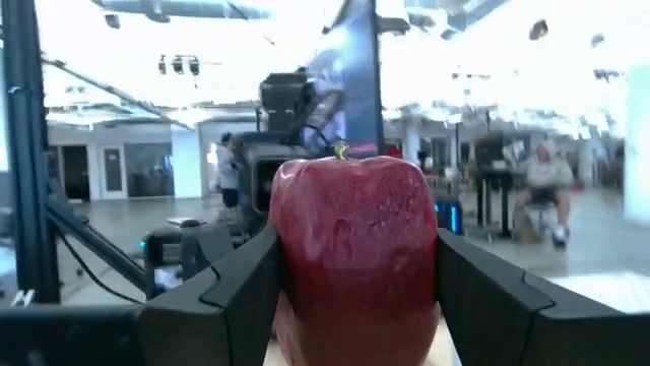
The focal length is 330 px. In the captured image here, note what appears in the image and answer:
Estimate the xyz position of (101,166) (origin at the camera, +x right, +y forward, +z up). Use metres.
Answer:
(-3.036, 4.459, 0.250)

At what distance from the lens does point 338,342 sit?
0.296ft

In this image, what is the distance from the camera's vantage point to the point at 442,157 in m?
4.572

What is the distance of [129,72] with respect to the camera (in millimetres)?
4219

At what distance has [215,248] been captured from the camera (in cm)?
20.0

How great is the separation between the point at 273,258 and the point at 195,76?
15.850 feet

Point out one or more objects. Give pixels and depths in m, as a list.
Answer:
- apple [353, 253]: 0.088 m

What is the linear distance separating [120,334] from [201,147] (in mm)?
4878

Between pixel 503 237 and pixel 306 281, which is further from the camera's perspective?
pixel 503 237

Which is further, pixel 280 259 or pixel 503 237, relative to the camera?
pixel 503 237

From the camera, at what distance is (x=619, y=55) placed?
4237 millimetres

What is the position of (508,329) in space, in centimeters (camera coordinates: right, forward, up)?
(3.7, 6.6, -2.9)

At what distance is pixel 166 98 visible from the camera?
4.384m

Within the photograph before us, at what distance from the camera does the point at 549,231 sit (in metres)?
4.034

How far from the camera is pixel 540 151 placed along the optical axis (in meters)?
4.150

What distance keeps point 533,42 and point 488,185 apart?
6.379ft

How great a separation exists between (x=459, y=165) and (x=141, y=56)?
172.92 inches

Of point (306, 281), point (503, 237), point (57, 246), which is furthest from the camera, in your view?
point (503, 237)
